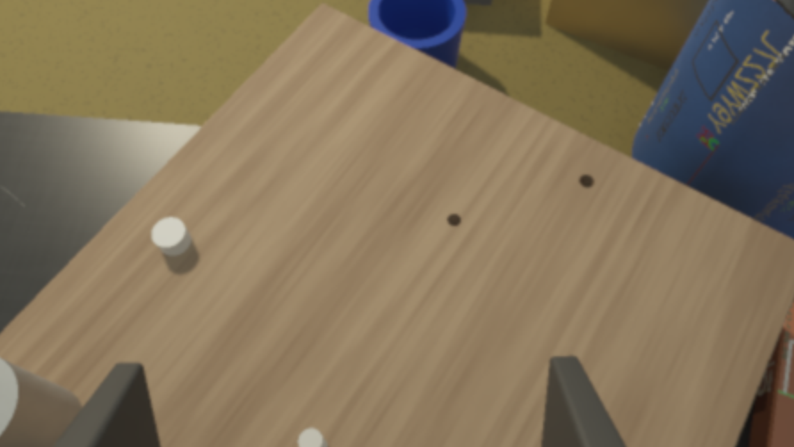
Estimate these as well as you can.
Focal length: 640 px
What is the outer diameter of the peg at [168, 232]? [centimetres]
around 0.9 centimeters

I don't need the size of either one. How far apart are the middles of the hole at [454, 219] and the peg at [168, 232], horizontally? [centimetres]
around 8.2 centimeters

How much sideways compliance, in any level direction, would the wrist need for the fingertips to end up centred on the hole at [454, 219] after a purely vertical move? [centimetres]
around 6.8 centimeters

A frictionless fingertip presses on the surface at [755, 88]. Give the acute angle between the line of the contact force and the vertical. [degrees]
around 90 degrees

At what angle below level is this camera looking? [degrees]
around 63 degrees

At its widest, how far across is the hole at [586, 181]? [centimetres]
around 0.5 centimeters

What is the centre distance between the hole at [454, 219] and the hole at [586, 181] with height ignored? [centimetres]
around 4.3 centimeters

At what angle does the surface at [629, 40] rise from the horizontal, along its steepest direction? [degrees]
around 90 degrees

